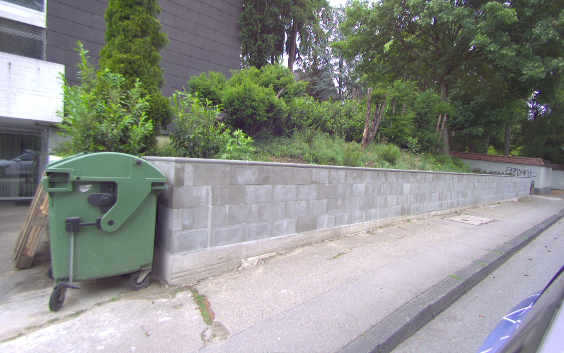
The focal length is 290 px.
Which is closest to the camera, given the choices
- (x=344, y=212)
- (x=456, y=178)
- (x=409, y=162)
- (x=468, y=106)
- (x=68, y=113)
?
(x=68, y=113)

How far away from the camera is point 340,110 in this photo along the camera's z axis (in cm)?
1130

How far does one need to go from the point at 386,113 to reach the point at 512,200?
23.9ft

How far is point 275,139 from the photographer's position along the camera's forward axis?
25.2 feet

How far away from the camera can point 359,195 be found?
5.69 m

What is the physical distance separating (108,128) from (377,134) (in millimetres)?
10522

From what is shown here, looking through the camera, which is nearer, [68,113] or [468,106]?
[68,113]

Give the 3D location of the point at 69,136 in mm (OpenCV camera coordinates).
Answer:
(-2844, -481, 3975)

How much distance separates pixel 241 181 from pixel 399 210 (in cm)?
448

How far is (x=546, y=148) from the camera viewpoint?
63.1 feet

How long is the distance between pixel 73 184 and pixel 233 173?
1725mm

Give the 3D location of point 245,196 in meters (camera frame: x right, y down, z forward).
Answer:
(-0.44, 0.30, 3.96)

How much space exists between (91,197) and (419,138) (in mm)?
13382

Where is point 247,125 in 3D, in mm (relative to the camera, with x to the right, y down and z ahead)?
(-744, -1111, 7010)

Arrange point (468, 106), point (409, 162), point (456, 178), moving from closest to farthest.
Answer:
point (456, 178) < point (409, 162) < point (468, 106)

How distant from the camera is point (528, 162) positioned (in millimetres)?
19094

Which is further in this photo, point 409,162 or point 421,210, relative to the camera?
point 409,162

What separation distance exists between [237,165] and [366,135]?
783cm

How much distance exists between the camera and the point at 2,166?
28.0ft

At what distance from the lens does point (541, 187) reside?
736 inches

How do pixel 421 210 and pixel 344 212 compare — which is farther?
pixel 421 210

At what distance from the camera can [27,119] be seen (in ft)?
22.2

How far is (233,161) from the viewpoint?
376 centimetres
